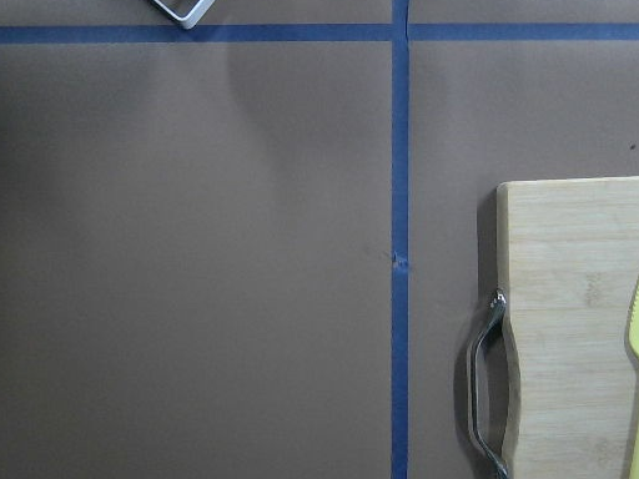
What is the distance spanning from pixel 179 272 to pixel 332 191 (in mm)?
101

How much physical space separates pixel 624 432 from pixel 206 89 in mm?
310

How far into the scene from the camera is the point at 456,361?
0.341m

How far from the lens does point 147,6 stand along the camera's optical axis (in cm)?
33.8

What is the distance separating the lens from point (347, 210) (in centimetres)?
34.0

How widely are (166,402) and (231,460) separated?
2.04 inches

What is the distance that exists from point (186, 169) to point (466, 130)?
16.4 centimetres

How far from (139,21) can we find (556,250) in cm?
27.1

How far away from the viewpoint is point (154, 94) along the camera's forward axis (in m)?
0.338

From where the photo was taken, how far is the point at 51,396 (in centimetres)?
33.4

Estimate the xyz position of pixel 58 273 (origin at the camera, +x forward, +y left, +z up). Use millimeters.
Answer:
(335, 152, -20)

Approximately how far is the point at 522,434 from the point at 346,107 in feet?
0.698

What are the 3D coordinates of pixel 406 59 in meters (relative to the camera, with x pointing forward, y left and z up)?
(0.342, -0.050, 0.104)

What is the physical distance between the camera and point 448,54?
0.342 metres

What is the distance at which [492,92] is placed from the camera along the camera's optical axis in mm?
343

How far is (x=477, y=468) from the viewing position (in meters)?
0.341

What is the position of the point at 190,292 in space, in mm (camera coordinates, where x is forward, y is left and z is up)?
(337, 76, -31)

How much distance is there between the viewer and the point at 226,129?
13.33 inches
